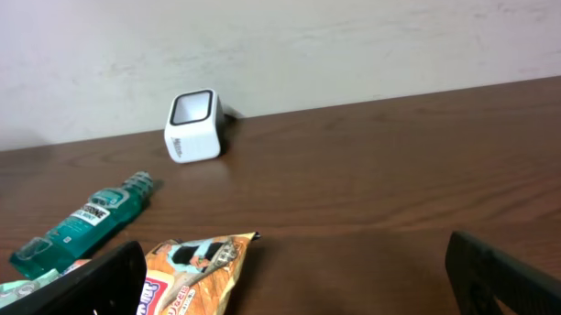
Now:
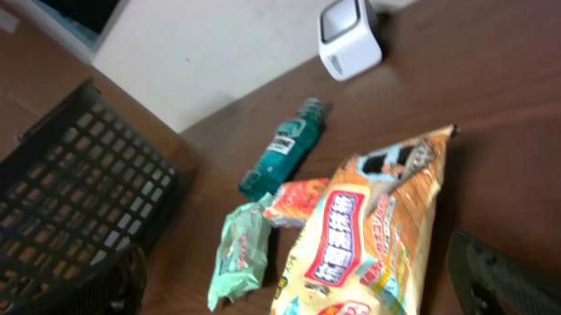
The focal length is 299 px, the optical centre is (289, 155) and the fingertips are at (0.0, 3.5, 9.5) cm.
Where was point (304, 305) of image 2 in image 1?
out of view
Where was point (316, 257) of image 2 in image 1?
out of view
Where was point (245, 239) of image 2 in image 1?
out of view
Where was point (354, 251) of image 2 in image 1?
out of view
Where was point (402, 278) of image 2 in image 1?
out of view
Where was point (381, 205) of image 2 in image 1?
[180, 296]
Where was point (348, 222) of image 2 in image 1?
[143, 311]
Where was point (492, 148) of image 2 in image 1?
[280, 254]
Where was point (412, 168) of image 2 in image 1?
[215, 263]
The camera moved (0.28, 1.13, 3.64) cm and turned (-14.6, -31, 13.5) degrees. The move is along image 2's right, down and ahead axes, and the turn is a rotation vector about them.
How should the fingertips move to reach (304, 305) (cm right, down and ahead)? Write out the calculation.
Same point in image 1: out of view, so can't triangulate
Estimated depth ≈ 22.1 cm
Right of the camera = (x - centre x) × depth / focal length = (304 - 289) × 22.1 / 299 = 1.1 cm
Down from the camera = (y - centre y) × depth / focal length = (305 - 155) × 22.1 / 299 = 11.1 cm
From the fingertips = (right, down, depth) - fingertips = (1.1, 11.1, 22.1) - (0.0, 3.5, 9.5) = (1.1, 7.6, 12.6) cm
Would closing now pinch that exact spot? no
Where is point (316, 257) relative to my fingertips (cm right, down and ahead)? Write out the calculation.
Same point in image 1: out of view, so can't triangulate
Estimated depth ≈ 25.6 cm
Right of the camera = (x - centre x) × depth / focal length = (316 - 289) × 25.6 / 299 = 2.3 cm
Down from the camera = (y - centre y) × depth / focal length = (257 - 155) × 25.6 / 299 = 8.7 cm
From the fingertips = (right, down, depth) - fingertips = (2.3, 8.7, 25.6) - (0.0, 3.5, 9.5) = (2.3, 5.2, 16.1) cm
Would closing now pinch that exact spot? no
